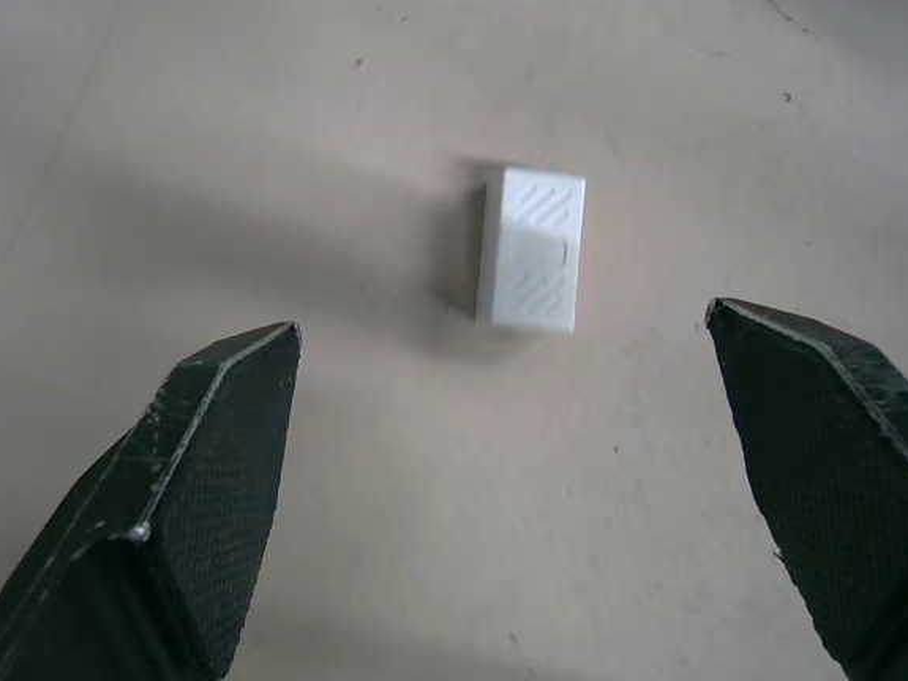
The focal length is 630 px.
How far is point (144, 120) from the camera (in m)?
0.141
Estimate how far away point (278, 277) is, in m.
0.143
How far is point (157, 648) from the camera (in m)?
0.061
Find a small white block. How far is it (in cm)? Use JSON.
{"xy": [534, 206], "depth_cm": 14.2}
